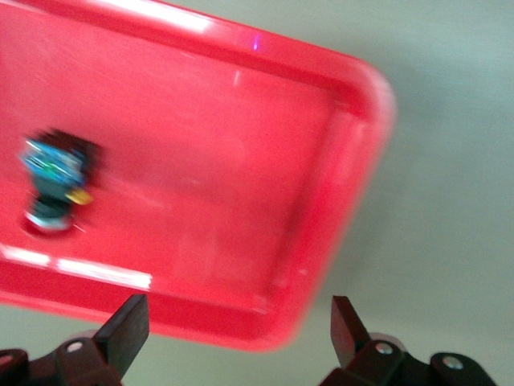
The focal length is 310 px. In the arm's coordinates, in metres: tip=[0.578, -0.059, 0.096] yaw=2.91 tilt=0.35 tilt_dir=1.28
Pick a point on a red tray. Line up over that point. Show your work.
Red tray: pixel (242, 136)
Going straight down, the gripper lands at: (249, 220)
Offset right in the picture ≈ -0.003 m
Offset up in the picture ≈ 0.070 m
Picture right, in the arm's axes = (cos(yaw), sin(yaw)) = (cos(2.91), sin(2.91)) = (-0.973, 0.230)
Picture up, in the arm's axes = (-sin(yaw), cos(yaw)) = (-0.230, -0.973)
Move = offset right * picture right + offset up * picture up = -0.003 * (-0.973, 0.230) + 0.070 * (-0.230, -0.973) = (-0.013, -0.069) m
New position = tip + move = (0.578, -0.059) + (-0.013, -0.069) = (0.565, -0.128) m
Distance to move = sqrt((-0.013)^2 + (-0.069)^2) = 0.070 m
Lined up already (within 0.02 m)? 0.070 >= 0.02, so no
